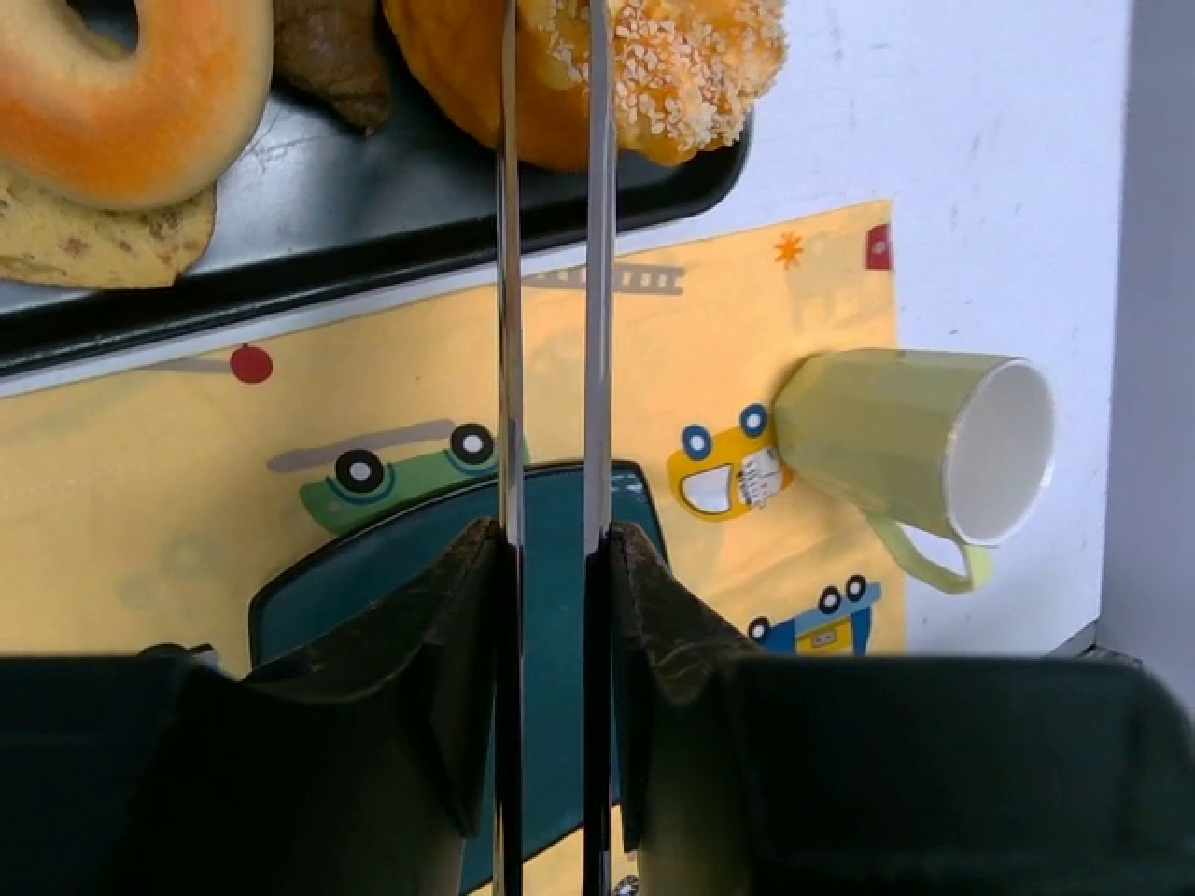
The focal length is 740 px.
> If a grasp were aimed at the exact centre of this view, on which side of the doughnut at (135,131) would the gripper close, left or right?
Right.
> Which side of the doughnut at (135,131) is the inner side, facing the pale green cup at (936,439), in the image, right or left?
Right.
